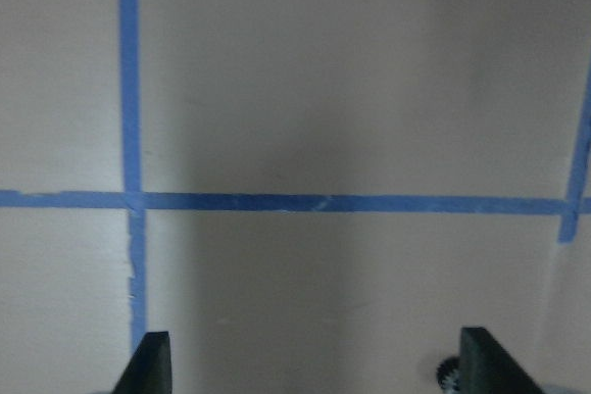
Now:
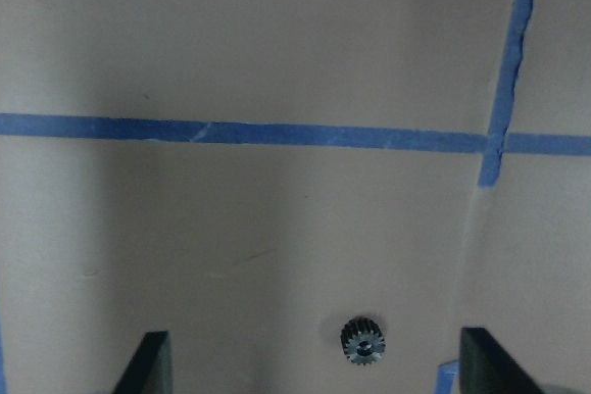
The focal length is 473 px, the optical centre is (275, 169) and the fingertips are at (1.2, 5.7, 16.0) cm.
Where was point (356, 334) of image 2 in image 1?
[452, 372]
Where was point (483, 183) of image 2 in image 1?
[561, 240]
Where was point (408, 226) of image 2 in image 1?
[496, 277]
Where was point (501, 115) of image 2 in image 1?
[576, 183]
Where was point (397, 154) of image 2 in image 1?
[486, 217]
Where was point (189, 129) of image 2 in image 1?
[312, 201]
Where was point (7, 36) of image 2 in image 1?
[170, 133]
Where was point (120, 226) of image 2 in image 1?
[252, 281]
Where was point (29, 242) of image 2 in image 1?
[176, 295]
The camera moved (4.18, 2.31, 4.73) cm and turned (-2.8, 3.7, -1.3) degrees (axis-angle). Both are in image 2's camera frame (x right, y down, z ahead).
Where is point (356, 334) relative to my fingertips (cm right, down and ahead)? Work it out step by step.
In image 1: (452, 372)
Lens distortion: small
With the camera's turn undone = (452, 372) rotated by (2.8, -3.7, 1.3) degrees = (411, 345)
Shift in x = 411 - 356 = 55 px
Pixels from centre = 411 - 275 = 136 px
Depth = (focal length × move right - pixels from centre × move ahead) / shift = (473 × 4.18 - 136 × 4.73) / 55 = (1977.14 - 643.28) / 55 = 1333.86 / 55 = 24.3 cm
Right of the camera = (x - centre x) × depth / focal length = (356 - 275) × 24.3 / 473 = 4.2 cm
Down from the camera = (y - centre y) × depth / focal length = (334 - 169) × 24.3 / 473 = 8.5 cm
Offset = (right, down, depth) - fingertips = (4.2, 8.5, 24.3) - (1.2, 5.7, 16.0) = (3.0, 2.8, 8.3) cm
Between the fingers? no
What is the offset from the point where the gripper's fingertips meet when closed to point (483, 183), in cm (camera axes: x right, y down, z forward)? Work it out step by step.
In image 1: (561, 240)
Lens distortion: small
With the camera's turn undone = (561, 240) rotated by (2.8, -3.7, 1.3) degrees = (518, 220)
Shift in y = 220 - 183 = 37 px
Pixels from centre = 220 - 169 = 51 px
Depth = (focal length × move down - pixels from centre × move ahead) / shift = (473 × 2.31 - 51 × 4.73) / 37 = (1092.63 - 241.23) / 37 = 851.4 / 37 = 23.0 cm
Right of the camera = (x - centre x) × depth / focal length = (483 - 275) × 23.0 / 473 = 10.1 cm
Down from the camera = (y - centre y) × depth / focal length = (183 - 169) × 23.0 / 473 = 0.7 cm
Offset = (right, down, depth) - fingertips = (10.1, 0.7, 23.0) - (1.2, 5.7, 16.0) = (8.9, -5.0, 7.0) cm
Between the fingers? no
